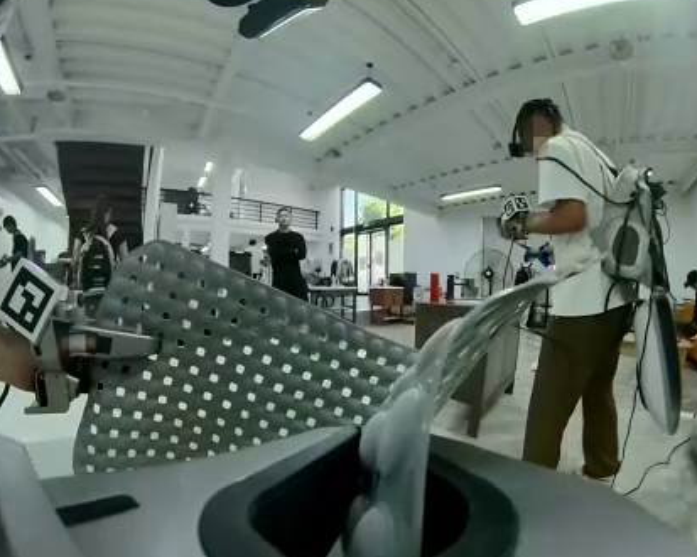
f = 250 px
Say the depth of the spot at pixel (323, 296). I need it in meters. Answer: 4.088 meters
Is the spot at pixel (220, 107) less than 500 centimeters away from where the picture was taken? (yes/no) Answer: yes
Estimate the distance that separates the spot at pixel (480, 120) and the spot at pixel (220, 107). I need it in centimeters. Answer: 301.2 centimeters
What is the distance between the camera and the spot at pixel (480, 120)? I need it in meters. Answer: 2.724 meters
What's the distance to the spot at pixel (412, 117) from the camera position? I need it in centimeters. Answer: 271.1 centimeters
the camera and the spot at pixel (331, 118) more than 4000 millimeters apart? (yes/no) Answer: no
